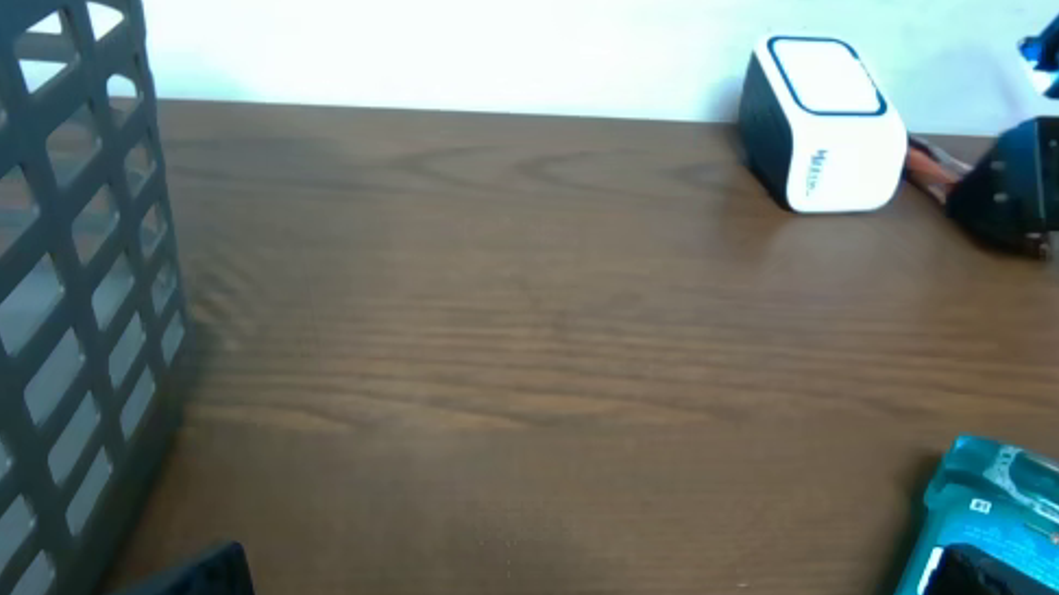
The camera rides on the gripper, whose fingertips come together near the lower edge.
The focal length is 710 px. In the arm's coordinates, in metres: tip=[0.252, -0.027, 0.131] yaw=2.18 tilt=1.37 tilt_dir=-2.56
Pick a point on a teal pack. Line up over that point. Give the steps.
Teal pack: pixel (1012, 504)
Going straight down, the gripper lands: below the picture
Offset right in the picture ~ 0.166 m
Offset up in the picture ~ 0.107 m
Picture right, in the arm's axes = (cos(yaw), sin(yaw)) = (cos(2.18), sin(2.18)) = (-0.572, 0.820)
Picture up, in the arm's axes = (-sin(yaw), cos(yaw)) = (-0.820, -0.572)
Move = offset right * picture right + offset up * picture up = 0.166 * (-0.572, 0.820) + 0.107 * (-0.820, -0.572) = (-0.183, 0.075) m
Goal = tip + move = (0.252, -0.027) + (-0.183, 0.075) = (0.069, 0.048) m
Distance to move = sqrt((-0.183)**2 + 0.075**2) = 0.198 m
Lined up already (within 0.02 m)? 0.198 >= 0.02, so no
